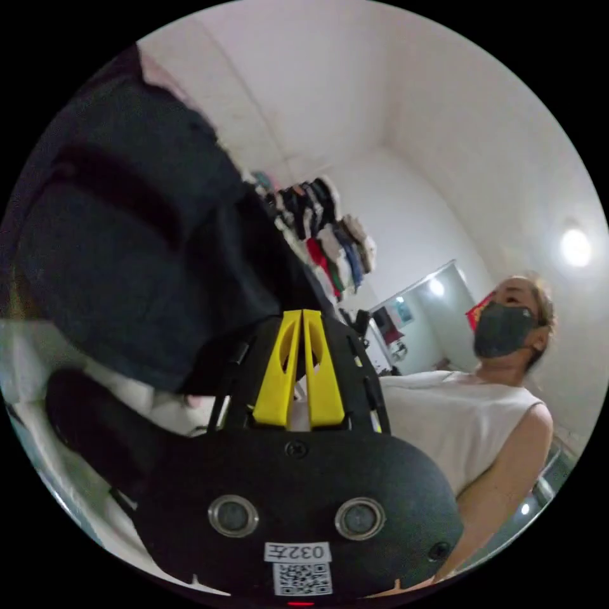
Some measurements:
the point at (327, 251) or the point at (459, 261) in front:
the point at (327, 251)
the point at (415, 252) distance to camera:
1.89 meters
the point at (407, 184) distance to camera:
1.90 meters
